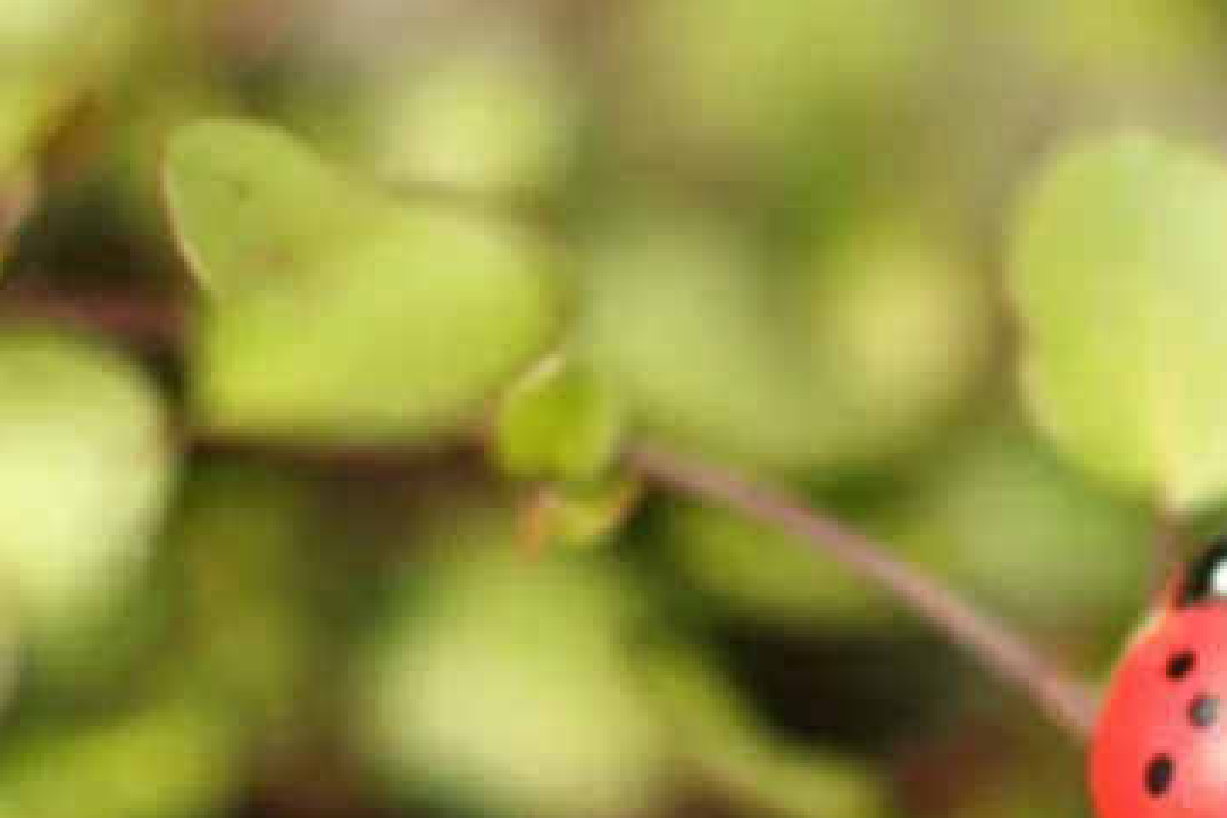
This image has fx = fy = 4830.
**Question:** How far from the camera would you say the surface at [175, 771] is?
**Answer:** 19 cm

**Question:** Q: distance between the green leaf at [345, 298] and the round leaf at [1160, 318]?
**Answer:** 3 cm

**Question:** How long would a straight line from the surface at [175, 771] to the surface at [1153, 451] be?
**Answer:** 5 cm

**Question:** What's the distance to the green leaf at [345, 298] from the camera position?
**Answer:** 17 cm

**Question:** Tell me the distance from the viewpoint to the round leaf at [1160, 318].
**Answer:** 17 cm

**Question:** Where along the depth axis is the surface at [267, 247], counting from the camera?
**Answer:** 16 cm

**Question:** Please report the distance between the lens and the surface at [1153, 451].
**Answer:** 17 cm

